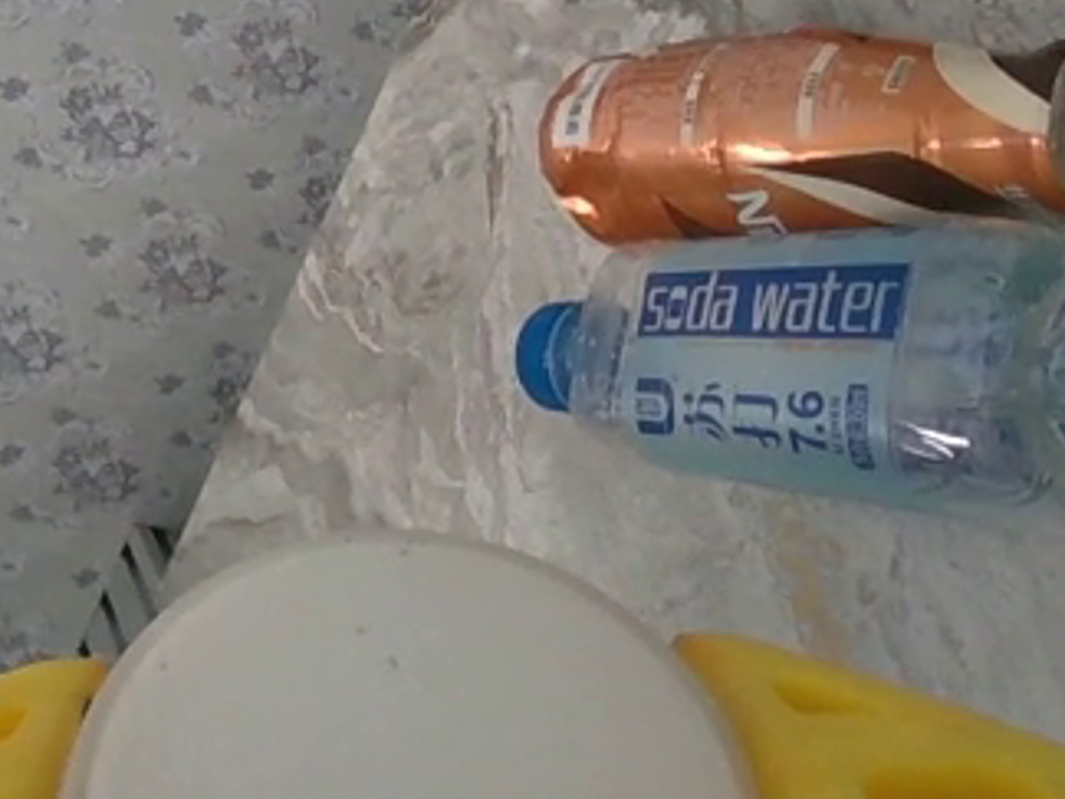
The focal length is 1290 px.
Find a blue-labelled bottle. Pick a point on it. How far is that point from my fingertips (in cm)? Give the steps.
Where the fingertips would meet: pixel (387, 714), depth ≈ 9.3 cm
Blue-labelled bottle: pixel (928, 366), depth ≈ 24.1 cm
Ahead = object depth − fingertip depth = 24.1 − 9.3 = 14.8 cm
Right of the fingertips ≈ 10.4 cm
Down from the fingertips ≈ -0.9 cm
Total distance = √(ahead² + right² + down²) = √(14.8² + 10.4² + (-0.9)²) = 18.1 cm
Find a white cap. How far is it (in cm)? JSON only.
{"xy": [392, 777], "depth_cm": 7.1}
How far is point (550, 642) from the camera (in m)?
0.078
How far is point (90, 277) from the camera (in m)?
0.624
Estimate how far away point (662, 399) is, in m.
0.297
